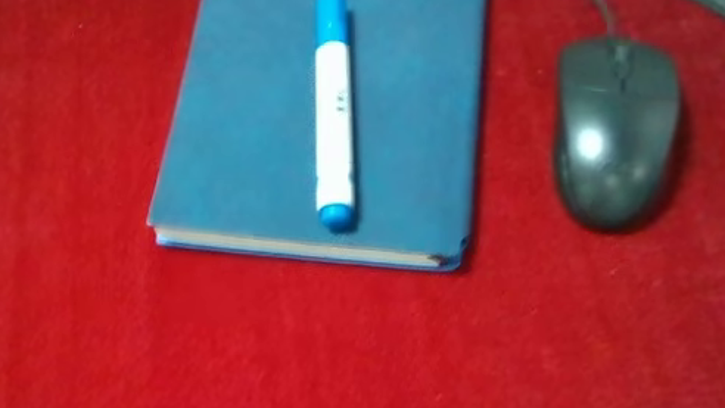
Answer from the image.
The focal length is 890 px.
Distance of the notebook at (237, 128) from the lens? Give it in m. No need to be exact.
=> 0.46 m
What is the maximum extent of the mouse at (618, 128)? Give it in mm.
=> 97 mm
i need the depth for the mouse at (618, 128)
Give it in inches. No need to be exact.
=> 17 in
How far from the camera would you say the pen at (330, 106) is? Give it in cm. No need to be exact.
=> 45 cm
